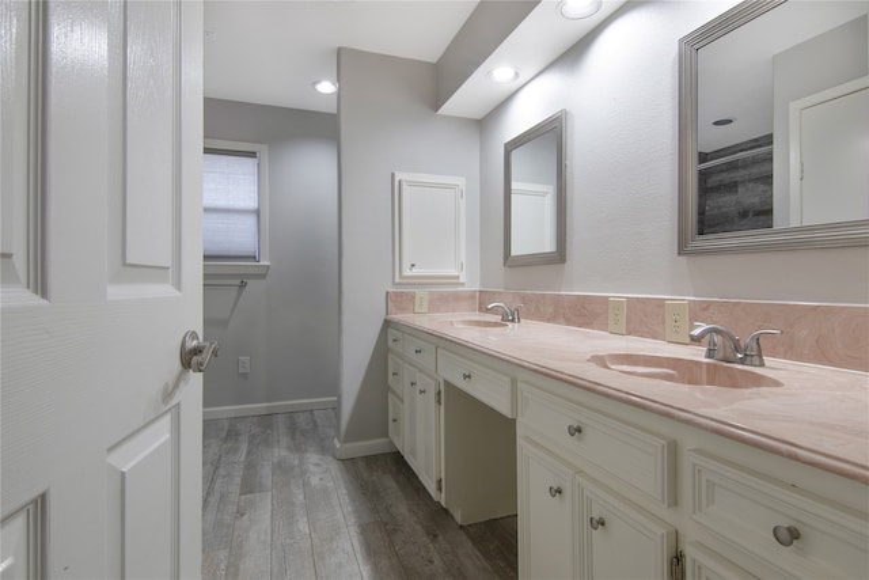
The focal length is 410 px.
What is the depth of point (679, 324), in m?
1.309
